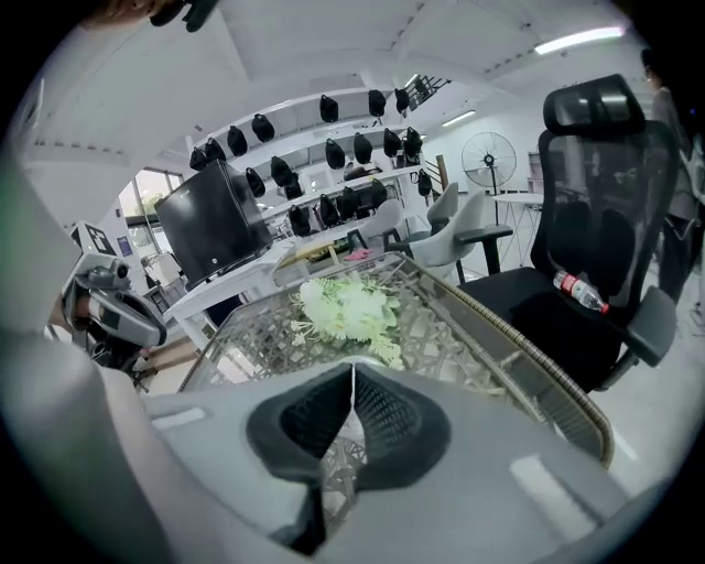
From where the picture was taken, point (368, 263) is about 53cm away.
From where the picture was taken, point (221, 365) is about 30cm away.
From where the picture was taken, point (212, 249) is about 61cm away.
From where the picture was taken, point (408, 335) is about 24cm away.
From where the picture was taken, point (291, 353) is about 29cm away.
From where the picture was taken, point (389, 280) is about 41cm away.
